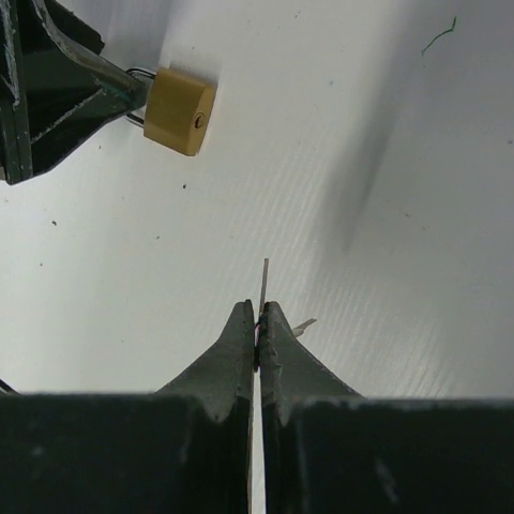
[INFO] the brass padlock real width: 3.1 centimeters
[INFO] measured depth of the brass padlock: 22.3 centimeters
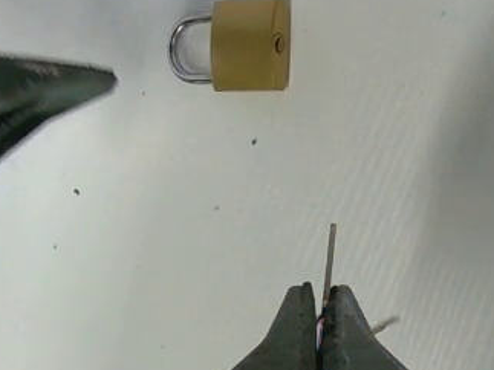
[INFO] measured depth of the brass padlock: 26.1 centimeters
